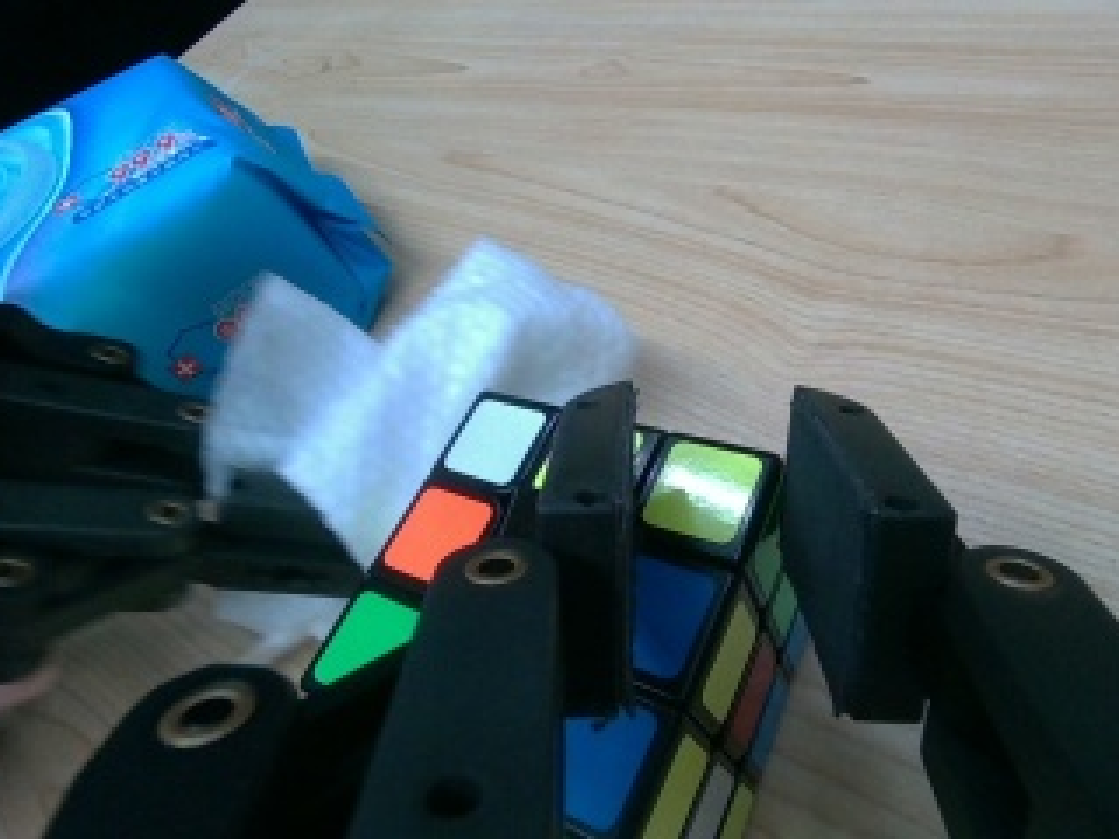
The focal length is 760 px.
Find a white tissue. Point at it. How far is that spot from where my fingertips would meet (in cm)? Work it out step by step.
Where the fingertips would meet: at (695, 463), depth ≈ 11.2 cm
White tissue: at (340, 407), depth ≈ 13.9 cm
Ahead = object depth - fingertip depth = 13.9 - 11.2 = 2.7 cm
Right of the fingertips ≈ -6.3 cm
Down from the fingertips ≈ -0.9 cm
Total distance = √(ahead² + right² + down²) = √(2.7² + (-6.3)² + (-0.9)²) = 6.9 cm
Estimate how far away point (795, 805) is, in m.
0.13
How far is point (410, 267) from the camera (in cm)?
25.7
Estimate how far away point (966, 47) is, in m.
0.24
